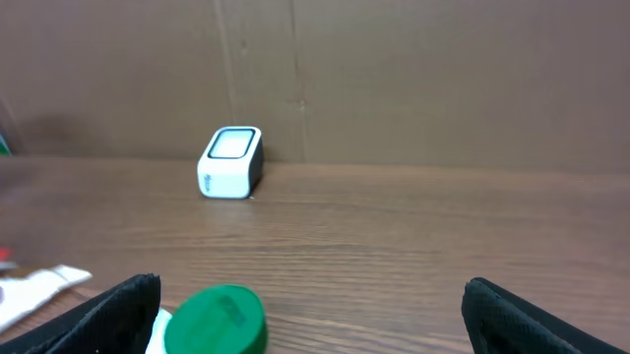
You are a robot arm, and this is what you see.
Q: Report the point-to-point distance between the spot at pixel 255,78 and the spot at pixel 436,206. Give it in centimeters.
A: about 39.6 cm
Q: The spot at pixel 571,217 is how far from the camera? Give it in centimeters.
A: about 43.0 cm
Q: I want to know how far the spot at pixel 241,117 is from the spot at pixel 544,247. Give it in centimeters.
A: about 54.1 cm
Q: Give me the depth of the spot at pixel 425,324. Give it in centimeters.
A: about 29.4 cm
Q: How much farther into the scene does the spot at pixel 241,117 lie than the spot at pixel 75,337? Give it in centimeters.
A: about 58.5 cm
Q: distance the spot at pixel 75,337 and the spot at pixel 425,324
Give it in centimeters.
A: about 29.6 cm
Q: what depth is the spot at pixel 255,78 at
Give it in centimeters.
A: about 60.6 cm
